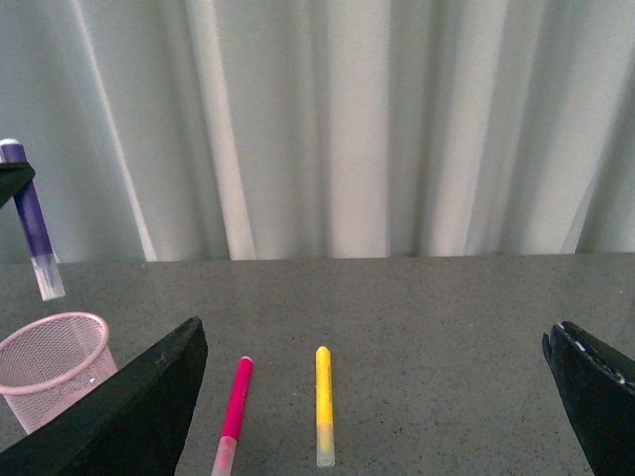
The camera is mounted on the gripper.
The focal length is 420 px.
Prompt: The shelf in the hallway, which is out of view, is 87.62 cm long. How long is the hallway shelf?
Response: The hallway shelf is 87.62 cm long.

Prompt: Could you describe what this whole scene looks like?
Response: A dark gray speckled surface sits in front of a pale, pleated curtain. A pink stick and a yellow stick, both with pale ends, lie on the surface, and a light pink container stands at the left. Dark gripper parts show at the edges, and a purple-blue stick is held upright above the container.

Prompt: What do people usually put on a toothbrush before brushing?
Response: Toothpaste

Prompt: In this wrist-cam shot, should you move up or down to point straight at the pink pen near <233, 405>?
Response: Direction: down.

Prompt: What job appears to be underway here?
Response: It looks like pen-like sticks are being put into a container.

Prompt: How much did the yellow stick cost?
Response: Can't tell from the photo.

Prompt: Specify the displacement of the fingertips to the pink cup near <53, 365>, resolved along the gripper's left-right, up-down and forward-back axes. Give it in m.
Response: 0.261 m to the left, 0.213 m down and 0.186 m forward in the gripper frame.

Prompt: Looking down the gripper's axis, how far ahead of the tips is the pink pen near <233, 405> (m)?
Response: Around 0.189 m forward.

